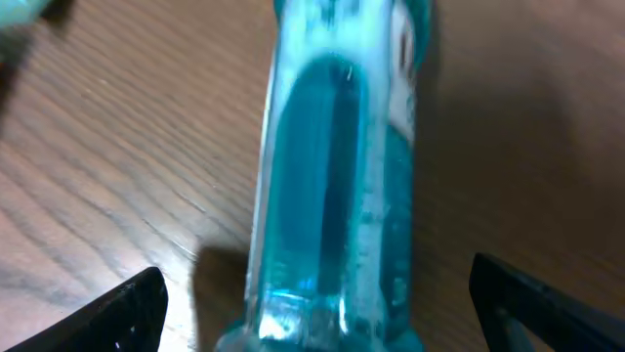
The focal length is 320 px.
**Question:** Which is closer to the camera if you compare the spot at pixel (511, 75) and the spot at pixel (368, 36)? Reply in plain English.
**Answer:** Between the spot at pixel (368, 36) and the spot at pixel (511, 75), the nearer to the camera turns out to be the spot at pixel (368, 36).

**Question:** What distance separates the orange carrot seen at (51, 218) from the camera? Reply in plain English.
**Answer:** I don't see any orange carrot in this image.

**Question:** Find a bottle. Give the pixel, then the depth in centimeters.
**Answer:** (336, 167), 6.7cm

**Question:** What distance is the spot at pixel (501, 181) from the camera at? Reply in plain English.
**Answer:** From where the picture was taken, the spot at pixel (501, 181) is about 11.8cm away.

